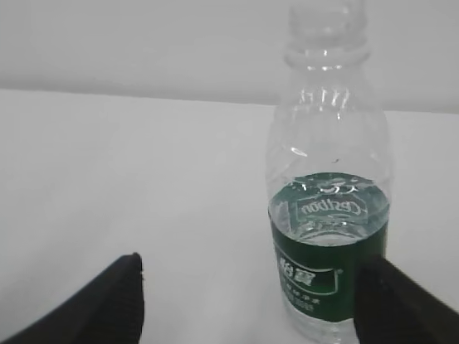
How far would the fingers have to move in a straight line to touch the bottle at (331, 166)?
Roughly 2.6in
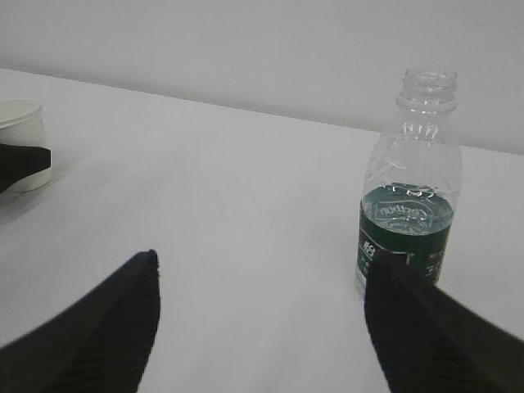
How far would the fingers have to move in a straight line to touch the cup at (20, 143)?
Roughly 15.0in
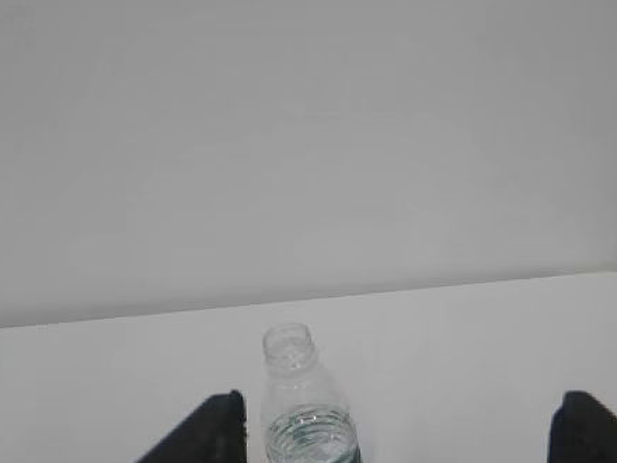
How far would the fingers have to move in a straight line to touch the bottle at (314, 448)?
Roughly 12.8in
